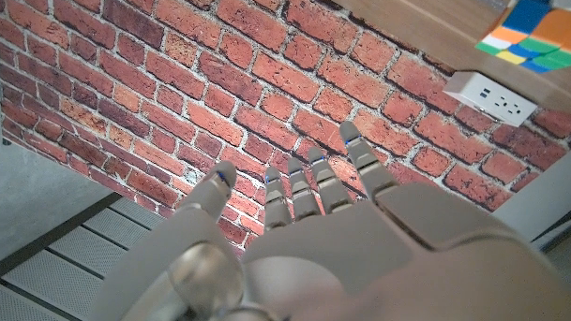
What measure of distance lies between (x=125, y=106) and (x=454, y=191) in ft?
3.299

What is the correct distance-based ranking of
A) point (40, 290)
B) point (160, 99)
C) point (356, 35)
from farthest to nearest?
point (40, 290), point (160, 99), point (356, 35)

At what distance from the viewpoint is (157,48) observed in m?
0.565

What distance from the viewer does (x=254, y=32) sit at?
521 mm

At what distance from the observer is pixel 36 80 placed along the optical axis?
65.7 cm

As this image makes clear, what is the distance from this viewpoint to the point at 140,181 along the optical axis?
74.8 centimetres

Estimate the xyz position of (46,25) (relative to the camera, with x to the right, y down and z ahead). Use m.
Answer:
(-0.698, -0.362, 0.580)

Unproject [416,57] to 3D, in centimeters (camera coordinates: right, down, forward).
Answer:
(30.1, -21.8, 50.1)

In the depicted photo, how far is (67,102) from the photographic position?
67.0 centimetres

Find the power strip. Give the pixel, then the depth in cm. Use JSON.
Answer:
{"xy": [491, 96], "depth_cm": 42.7}

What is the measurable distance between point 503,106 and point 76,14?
1.058 meters

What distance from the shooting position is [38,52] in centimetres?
61.8

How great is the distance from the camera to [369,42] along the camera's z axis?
50.1 centimetres

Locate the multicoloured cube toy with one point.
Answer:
[526,24]

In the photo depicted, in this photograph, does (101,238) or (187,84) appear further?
(101,238)

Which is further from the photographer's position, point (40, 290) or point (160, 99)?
point (40, 290)

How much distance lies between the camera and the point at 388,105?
54.5cm

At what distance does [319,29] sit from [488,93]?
36.1 centimetres

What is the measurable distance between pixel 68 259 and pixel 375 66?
175.6cm
